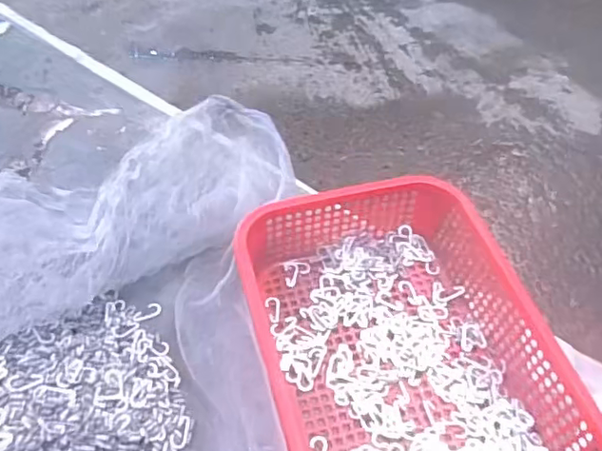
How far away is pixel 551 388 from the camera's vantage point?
0.628m

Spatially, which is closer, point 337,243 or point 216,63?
point 337,243

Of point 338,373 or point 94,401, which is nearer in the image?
point 94,401

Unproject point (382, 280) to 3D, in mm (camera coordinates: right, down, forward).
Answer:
(107, 74, 772)

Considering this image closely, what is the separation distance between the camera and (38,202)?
752mm

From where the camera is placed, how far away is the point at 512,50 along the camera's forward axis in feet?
4.496

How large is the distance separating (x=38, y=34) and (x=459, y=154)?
0.853 meters

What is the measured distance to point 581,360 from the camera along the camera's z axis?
0.720 meters

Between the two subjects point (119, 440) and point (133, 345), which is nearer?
point (119, 440)

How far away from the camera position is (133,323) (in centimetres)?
71.7

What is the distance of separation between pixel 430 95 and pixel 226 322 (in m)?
0.814

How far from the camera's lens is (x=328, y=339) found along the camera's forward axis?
716 millimetres

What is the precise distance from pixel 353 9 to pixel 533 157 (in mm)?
608

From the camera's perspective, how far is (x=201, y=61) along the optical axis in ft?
4.230

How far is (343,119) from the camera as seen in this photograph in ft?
3.943

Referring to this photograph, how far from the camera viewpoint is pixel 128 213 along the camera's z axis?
27.12 inches

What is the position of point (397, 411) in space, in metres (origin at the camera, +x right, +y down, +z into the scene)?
(0.109, 0.215, 0.665)

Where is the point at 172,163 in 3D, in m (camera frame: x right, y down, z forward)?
(-0.175, -0.084, 0.763)

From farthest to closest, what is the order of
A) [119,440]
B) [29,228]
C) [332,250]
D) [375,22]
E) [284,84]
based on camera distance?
[375,22] → [284,84] → [332,250] → [29,228] → [119,440]

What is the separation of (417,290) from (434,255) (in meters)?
0.064

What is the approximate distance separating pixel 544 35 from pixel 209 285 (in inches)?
44.49

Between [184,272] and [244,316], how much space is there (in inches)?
5.82

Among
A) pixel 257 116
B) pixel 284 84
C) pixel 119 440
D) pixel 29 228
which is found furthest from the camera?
pixel 284 84
